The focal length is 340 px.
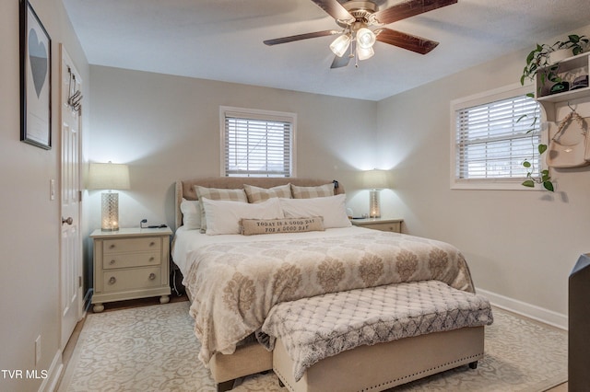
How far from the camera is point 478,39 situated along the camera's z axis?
9.75ft

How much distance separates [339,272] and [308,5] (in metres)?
1.89

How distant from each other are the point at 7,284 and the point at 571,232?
12.5 ft

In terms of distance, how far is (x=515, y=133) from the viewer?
10.9 feet

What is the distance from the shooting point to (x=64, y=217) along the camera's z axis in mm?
2441

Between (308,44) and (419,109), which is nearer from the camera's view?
(308,44)

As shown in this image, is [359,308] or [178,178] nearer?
[359,308]

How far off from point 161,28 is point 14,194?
1.94 metres

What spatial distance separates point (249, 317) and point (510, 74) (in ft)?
10.9

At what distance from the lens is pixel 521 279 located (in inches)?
127

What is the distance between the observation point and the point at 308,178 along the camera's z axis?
183 inches

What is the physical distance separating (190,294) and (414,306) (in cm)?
175

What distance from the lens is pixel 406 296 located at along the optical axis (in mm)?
2162

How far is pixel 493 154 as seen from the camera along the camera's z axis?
355 centimetres

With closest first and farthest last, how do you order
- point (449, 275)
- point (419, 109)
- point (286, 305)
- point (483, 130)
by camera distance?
point (286, 305)
point (449, 275)
point (483, 130)
point (419, 109)

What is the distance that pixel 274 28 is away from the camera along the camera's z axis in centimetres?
280

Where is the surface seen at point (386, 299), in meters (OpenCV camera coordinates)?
(0.57, 0.65, 2.11)

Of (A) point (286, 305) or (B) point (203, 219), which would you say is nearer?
(A) point (286, 305)

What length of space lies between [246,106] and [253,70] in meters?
0.63

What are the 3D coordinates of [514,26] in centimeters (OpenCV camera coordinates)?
(178, -138, 273)

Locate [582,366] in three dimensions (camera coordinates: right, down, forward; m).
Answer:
(0.45, 0.27, 0.53)

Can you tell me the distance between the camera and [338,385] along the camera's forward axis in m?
1.75

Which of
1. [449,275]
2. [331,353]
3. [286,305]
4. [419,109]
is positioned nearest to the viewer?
[331,353]
